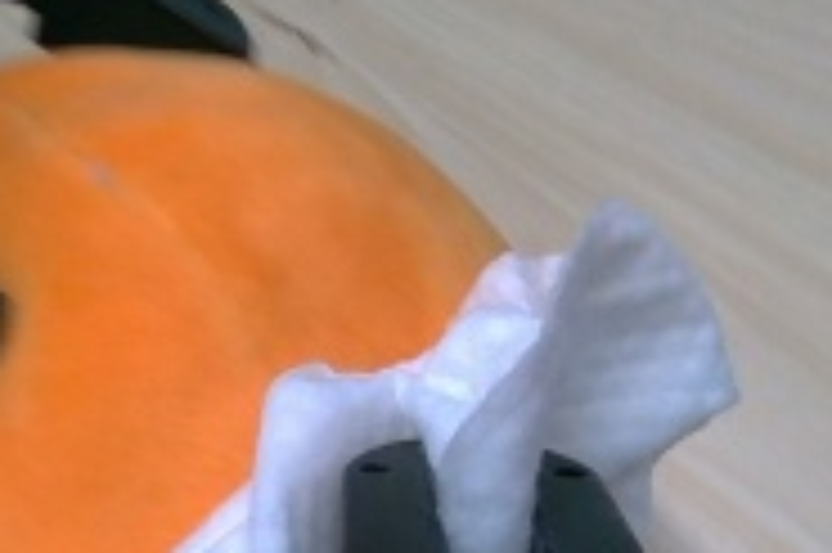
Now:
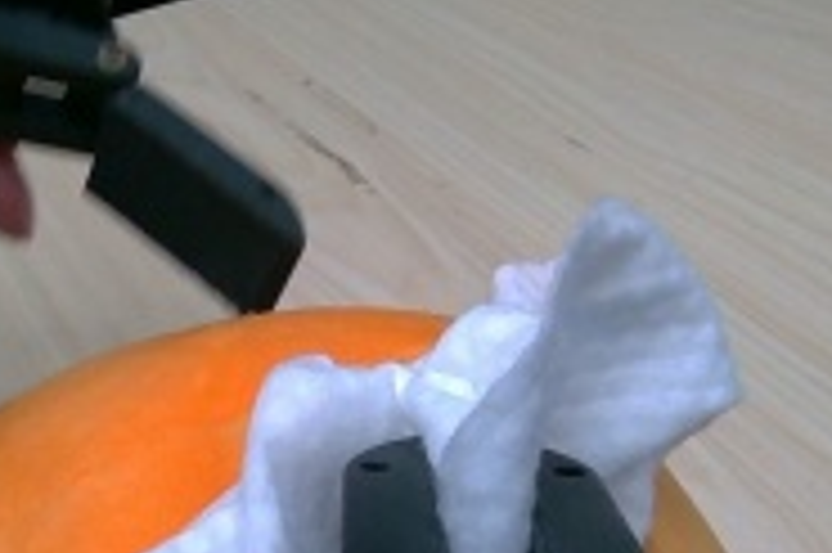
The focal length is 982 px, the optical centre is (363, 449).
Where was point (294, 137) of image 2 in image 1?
[248, 13]
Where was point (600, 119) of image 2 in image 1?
out of view
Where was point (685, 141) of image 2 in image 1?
out of view
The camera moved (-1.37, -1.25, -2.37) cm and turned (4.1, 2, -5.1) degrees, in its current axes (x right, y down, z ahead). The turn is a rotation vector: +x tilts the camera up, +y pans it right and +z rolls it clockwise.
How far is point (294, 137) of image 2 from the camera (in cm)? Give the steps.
Match in image 1: (248, 13)
Lens distortion: small
Corrected for the turn = (248, 13) rotated by (-4.1, -2, 5.1) degrees = (252, 83)
Disparity in y = 83 - 137 = -54 px
Pixels from centre = 83 - 449 = -366 px
Depth = (focal length · move down - pixels from centre · move ahead) / disparity = (982 · (-1.25) - (-366) · (-2.37)) / (-54) = (-1227.5 - 867.42) / (-54) = -2094.92 / (-54) = 38.8 cm
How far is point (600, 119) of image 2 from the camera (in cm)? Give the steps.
Match in image 1: out of view, so can't triangulate
Estimated depth ≈ 38.4 cm
